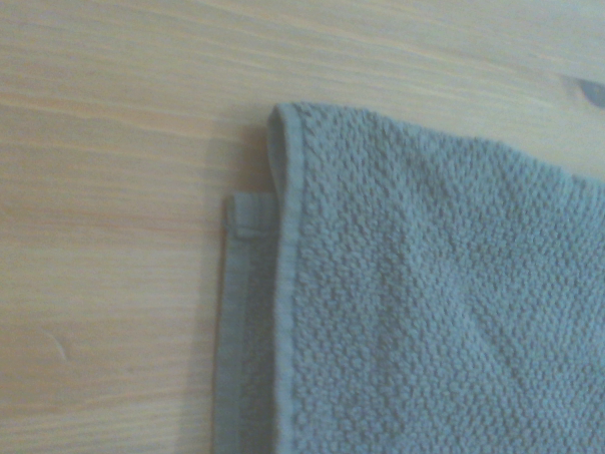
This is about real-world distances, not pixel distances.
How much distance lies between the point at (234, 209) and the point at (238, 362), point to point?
0.052 metres
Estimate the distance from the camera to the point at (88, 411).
0.180 metres
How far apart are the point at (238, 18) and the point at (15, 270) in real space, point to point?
0.121 metres
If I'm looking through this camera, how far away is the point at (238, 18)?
0.230 metres
